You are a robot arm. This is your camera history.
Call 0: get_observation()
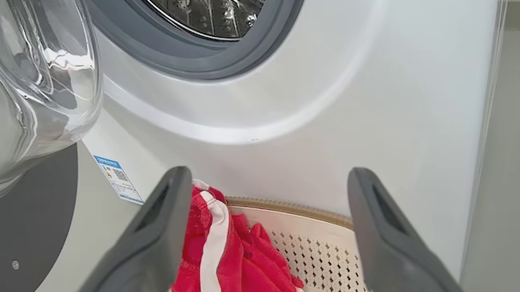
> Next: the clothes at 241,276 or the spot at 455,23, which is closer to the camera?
spot at 455,23
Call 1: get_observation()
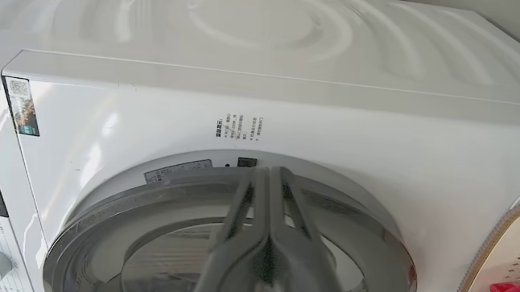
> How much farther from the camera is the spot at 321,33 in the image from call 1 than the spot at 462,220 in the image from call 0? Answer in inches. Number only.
6.2
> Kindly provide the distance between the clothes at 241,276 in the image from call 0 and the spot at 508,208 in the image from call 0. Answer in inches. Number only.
15.6
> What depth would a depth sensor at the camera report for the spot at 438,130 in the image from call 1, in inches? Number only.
16.0
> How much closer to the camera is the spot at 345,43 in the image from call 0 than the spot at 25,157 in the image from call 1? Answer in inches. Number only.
4.1
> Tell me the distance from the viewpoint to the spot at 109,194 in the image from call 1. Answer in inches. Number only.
16.0
